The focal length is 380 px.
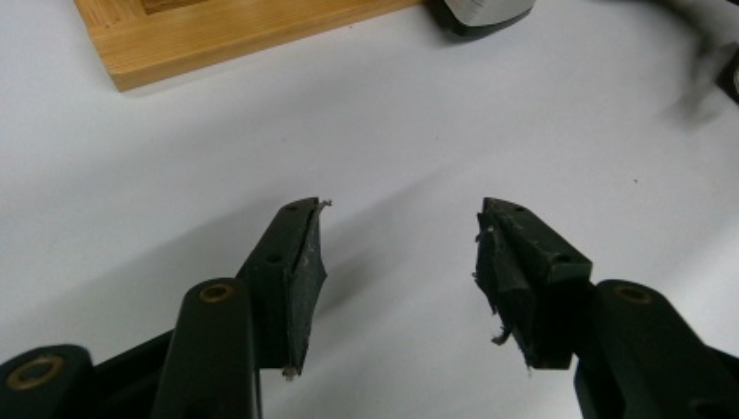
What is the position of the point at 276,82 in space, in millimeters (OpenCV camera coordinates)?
(-38, -52, 153)

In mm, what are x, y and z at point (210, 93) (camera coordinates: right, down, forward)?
(-61, -45, 145)

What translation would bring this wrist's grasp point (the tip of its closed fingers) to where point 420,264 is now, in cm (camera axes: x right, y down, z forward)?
(1.1, 1.4, 3.6)

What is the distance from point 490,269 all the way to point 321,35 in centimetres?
12.7

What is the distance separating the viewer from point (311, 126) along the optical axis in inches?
6.01

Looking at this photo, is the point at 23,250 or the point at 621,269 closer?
the point at 23,250

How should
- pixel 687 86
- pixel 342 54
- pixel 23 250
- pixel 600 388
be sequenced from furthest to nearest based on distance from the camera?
1. pixel 687 86
2. pixel 342 54
3. pixel 23 250
4. pixel 600 388

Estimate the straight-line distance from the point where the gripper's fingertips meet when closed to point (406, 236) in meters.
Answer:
0.04

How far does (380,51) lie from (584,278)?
0.450 feet

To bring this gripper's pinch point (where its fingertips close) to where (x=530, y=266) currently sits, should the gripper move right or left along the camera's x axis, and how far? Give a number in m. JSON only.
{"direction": "right", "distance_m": 0.023}

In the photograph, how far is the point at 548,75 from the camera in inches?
7.75

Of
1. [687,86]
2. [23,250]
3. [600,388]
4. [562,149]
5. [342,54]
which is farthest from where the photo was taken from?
[687,86]

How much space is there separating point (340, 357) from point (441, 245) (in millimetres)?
59

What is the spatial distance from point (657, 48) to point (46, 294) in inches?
12.67

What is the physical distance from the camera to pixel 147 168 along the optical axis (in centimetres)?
13.2

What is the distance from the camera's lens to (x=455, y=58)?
183 mm

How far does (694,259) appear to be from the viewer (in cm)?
19.1

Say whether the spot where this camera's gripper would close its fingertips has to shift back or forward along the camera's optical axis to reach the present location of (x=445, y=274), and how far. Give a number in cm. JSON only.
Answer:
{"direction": "forward", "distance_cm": 3.8}

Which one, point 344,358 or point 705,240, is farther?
point 705,240

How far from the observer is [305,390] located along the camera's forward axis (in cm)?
12.7

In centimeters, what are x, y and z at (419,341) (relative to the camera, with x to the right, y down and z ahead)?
(1.8, 4.9, 14.2)

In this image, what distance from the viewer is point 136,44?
0.13m

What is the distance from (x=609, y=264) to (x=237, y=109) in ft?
0.58

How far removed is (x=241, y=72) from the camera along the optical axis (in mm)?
150

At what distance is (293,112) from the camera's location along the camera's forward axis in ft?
0.50

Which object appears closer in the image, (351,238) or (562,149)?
(351,238)

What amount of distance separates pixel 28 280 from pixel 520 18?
0.22 meters
